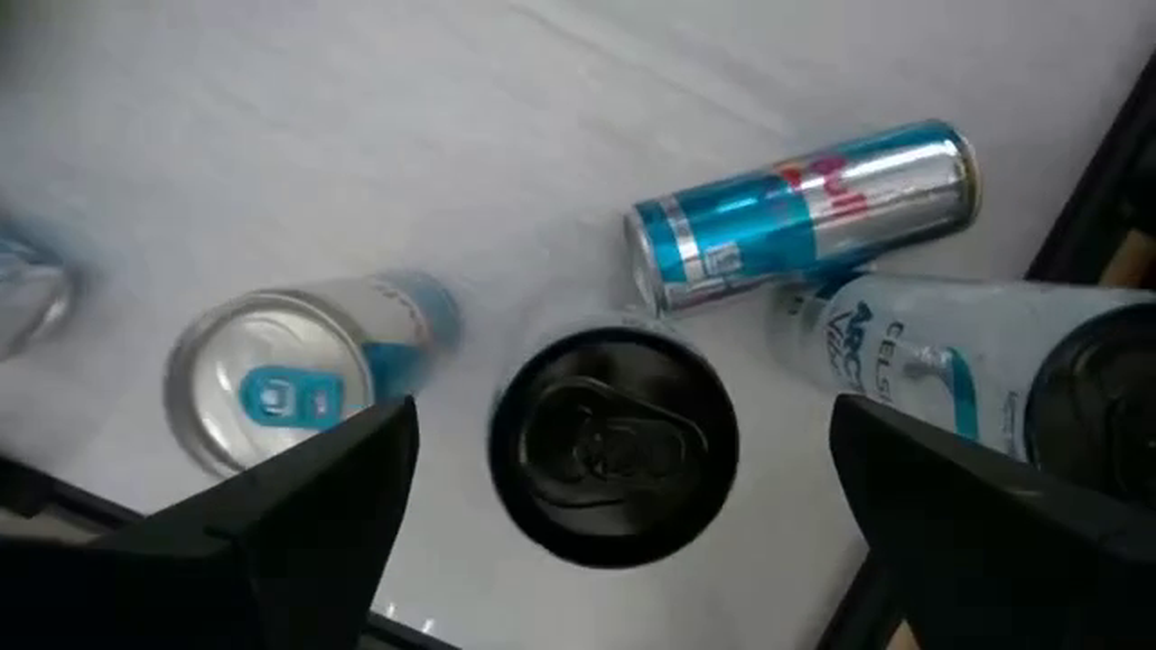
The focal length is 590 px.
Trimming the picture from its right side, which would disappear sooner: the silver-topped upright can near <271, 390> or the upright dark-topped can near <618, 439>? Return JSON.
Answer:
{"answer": "the upright dark-topped can"}
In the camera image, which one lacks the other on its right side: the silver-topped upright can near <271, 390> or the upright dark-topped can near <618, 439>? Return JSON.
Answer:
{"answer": "the upright dark-topped can"}
